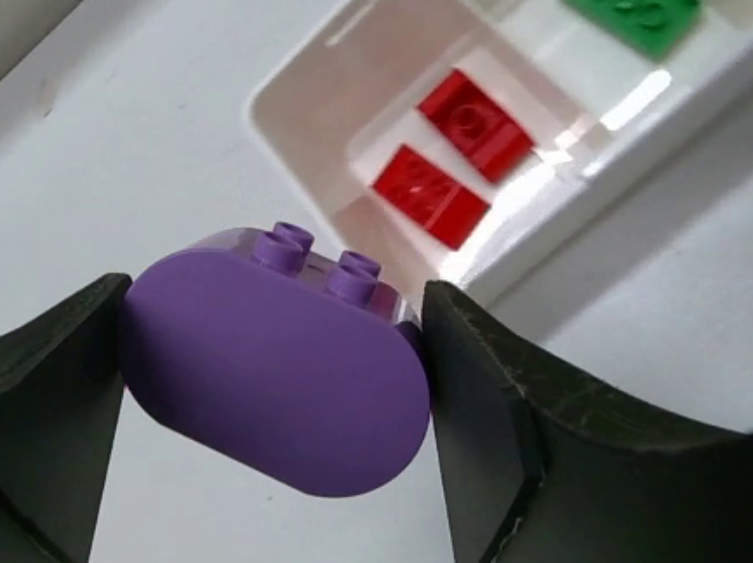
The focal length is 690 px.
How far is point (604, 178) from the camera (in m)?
0.27
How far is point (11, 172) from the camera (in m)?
0.55
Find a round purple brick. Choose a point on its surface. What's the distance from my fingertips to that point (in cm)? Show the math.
Where the fingertips would meet: pixel (277, 293), depth ≈ 14.9 cm
Round purple brick: pixel (280, 393), depth ≈ 12.9 cm
Ahead = object depth - fingertip depth = 12.9 - 14.9 = -2.0 cm
Right of the fingertips ≈ 0.1 cm
Down from the fingertips ≈ 1.7 cm
Distance = √(ahead² + right² + down²) = √((-2.0)² + 0.1² + 1.7²) = 2.6 cm
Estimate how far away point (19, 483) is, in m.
0.09
